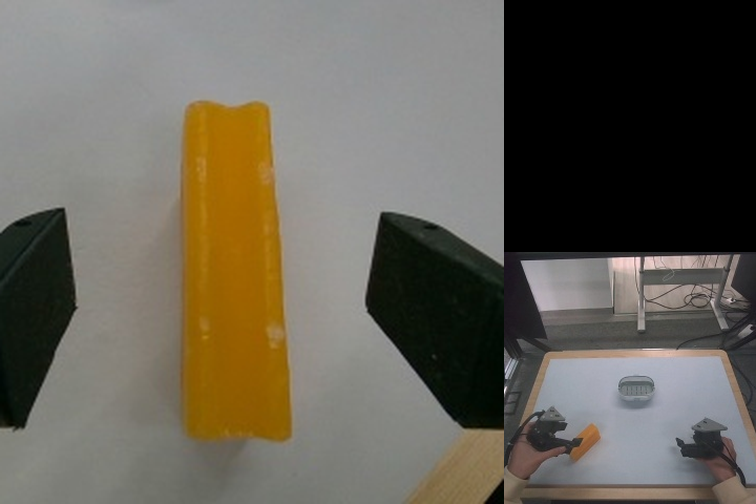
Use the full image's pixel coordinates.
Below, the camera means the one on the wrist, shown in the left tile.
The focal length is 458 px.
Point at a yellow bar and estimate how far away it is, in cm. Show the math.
Position in the image: (234, 276)
Endpoints: (234, 105), (237, 437)
Size in pixels = √((237 - 234)² + (437 - 105)²) = 332 px
True size ≈ 10.3 cm
Distance = focal length × true size / size in pixels = 458 × 10.3 / 332 = 14.2 cm
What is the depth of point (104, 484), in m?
0.173
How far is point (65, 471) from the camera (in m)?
0.173
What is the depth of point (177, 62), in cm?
23.9
